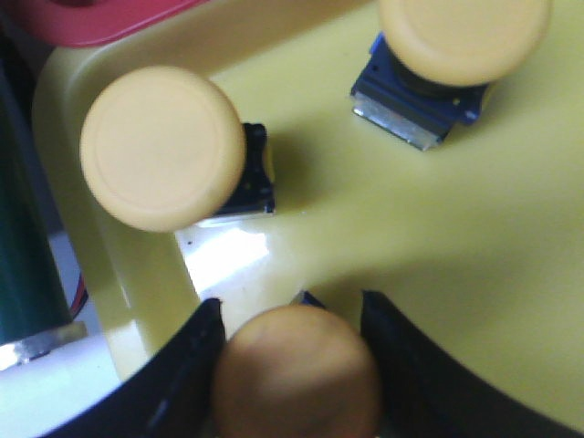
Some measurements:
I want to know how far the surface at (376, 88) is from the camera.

About 14.4 cm from the camera.

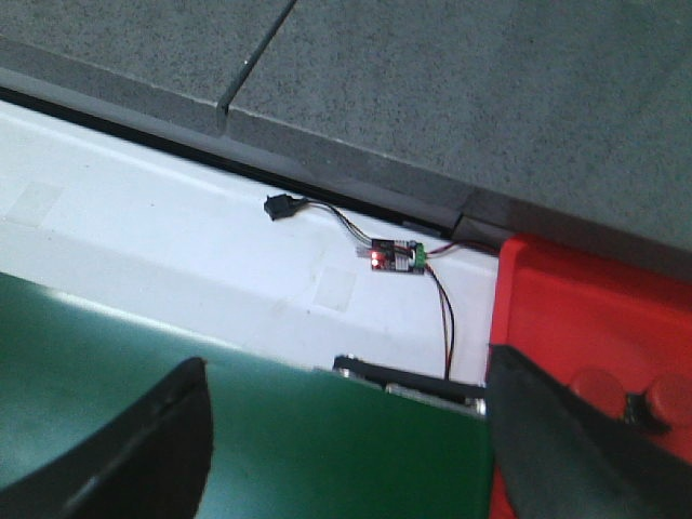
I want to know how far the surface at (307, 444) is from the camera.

About 32.7 cm from the camera.

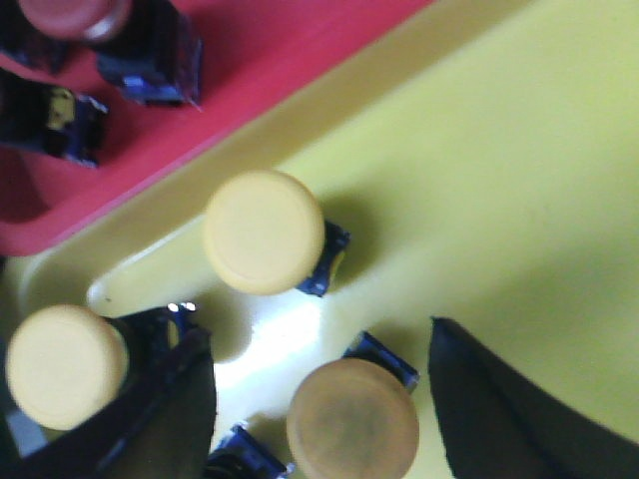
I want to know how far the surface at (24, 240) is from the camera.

About 21.2 cm from the camera.

